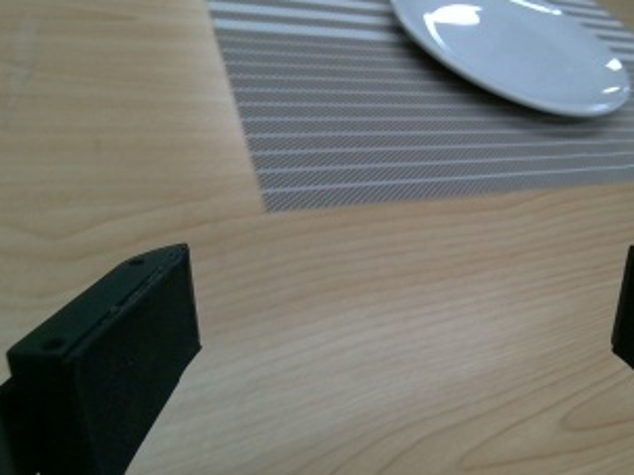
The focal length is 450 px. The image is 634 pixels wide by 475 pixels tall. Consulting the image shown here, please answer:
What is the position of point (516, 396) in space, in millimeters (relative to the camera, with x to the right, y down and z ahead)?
(80, 64, 174)

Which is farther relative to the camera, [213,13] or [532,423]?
[213,13]

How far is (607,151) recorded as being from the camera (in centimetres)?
30.2

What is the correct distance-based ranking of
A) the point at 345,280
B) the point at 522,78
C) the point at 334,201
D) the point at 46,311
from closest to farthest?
the point at 46,311 → the point at 345,280 → the point at 334,201 → the point at 522,78

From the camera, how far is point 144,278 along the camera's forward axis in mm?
78

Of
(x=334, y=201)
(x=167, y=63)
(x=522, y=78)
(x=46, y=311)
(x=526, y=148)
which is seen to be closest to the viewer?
(x=46, y=311)

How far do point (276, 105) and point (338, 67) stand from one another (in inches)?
2.43

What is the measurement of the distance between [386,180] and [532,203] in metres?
0.089

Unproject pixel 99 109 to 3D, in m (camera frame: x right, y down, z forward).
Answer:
(-0.101, -0.060, 0.220)

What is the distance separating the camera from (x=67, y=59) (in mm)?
234

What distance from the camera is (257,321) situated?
175 millimetres

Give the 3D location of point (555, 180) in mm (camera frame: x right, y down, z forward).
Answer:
(148, -36, 267)

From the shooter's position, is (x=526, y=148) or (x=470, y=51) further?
(x=470, y=51)

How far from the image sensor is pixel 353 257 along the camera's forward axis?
20.2 centimetres

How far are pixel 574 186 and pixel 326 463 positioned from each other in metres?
0.225

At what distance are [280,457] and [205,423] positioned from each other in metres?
0.027

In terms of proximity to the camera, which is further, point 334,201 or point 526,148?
point 526,148

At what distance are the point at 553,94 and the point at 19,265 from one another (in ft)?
1.121

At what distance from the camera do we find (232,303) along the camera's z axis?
0.584 ft

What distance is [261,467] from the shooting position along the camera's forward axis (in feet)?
0.477

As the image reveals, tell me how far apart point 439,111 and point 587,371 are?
17.4 centimetres

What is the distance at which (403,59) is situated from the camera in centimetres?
31.2

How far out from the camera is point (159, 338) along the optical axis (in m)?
0.079
